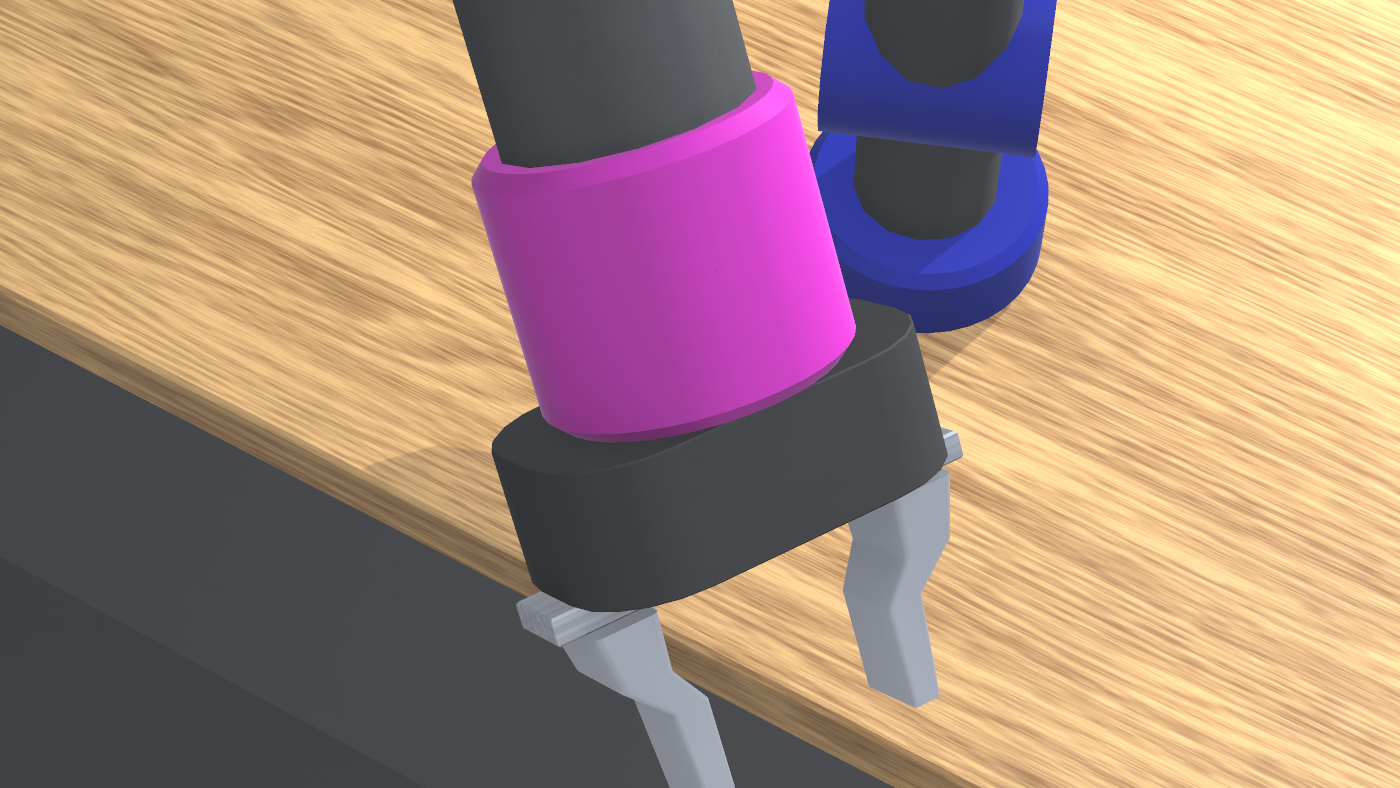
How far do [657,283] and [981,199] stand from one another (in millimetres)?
481

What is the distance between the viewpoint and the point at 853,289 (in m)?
1.013

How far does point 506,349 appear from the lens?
1023 millimetres

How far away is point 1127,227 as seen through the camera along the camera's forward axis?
3.440ft

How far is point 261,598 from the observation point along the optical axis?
2.017 metres

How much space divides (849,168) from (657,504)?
19.62 inches

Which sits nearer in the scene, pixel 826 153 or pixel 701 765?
pixel 701 765

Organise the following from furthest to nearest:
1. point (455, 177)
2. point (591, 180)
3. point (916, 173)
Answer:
point (455, 177), point (916, 173), point (591, 180)

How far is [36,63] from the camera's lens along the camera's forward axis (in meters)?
1.091

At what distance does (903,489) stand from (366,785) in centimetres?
142.9

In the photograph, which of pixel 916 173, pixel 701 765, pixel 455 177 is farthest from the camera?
pixel 455 177

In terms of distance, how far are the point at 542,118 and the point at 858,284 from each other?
1.600 ft

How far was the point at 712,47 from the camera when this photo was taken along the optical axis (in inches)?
20.86

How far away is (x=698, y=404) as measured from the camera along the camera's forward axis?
0.534 meters

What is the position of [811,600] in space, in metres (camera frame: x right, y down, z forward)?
(0.037, 0.068, 0.970)

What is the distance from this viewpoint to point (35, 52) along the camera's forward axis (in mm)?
1094

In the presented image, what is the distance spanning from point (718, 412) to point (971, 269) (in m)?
0.474

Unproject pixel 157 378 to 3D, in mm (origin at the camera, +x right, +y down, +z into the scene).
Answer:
(-190, -5, 1025)

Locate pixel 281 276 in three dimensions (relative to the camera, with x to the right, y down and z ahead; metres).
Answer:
(-0.149, -0.042, 1.040)

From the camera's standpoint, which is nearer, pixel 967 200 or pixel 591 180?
pixel 591 180

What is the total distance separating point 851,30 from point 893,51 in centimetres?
1.7

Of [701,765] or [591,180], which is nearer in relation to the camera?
[591,180]

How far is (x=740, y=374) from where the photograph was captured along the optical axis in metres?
0.534
